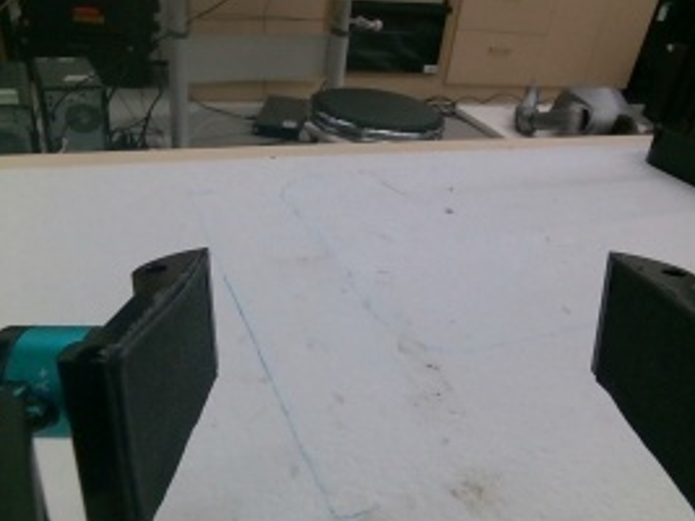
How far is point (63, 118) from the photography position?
1467 millimetres

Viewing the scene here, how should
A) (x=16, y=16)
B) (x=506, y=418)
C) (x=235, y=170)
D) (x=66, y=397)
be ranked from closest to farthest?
(x=66, y=397)
(x=506, y=418)
(x=235, y=170)
(x=16, y=16)

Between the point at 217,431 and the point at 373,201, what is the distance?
19.2cm

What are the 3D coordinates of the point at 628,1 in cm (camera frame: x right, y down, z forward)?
(149.0, -137.3, 296.4)

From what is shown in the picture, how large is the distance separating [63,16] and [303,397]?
244.3 centimetres

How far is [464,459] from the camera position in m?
0.183

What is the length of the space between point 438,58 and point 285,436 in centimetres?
290.7

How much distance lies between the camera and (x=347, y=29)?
1937 mm

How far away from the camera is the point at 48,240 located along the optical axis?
26.6cm

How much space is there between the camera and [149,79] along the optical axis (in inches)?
92.39

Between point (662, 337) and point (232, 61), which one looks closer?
point (662, 337)

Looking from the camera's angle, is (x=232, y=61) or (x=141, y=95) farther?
(x=141, y=95)

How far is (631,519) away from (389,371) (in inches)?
3.60

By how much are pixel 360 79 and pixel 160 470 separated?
2865 mm

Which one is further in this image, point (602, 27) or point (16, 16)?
point (602, 27)

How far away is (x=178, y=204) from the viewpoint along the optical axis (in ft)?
1.019

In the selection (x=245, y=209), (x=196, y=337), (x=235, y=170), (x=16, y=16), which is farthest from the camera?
(x=16, y=16)

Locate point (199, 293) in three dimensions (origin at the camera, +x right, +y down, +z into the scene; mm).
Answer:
(-24, 5, 91)

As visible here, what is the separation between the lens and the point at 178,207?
1.012ft

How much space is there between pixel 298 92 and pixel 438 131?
146.8cm

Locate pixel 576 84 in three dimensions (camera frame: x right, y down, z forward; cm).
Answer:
(128.2, -98.4, 314.3)

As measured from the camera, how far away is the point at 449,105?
2.884m

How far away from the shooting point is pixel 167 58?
1733 mm
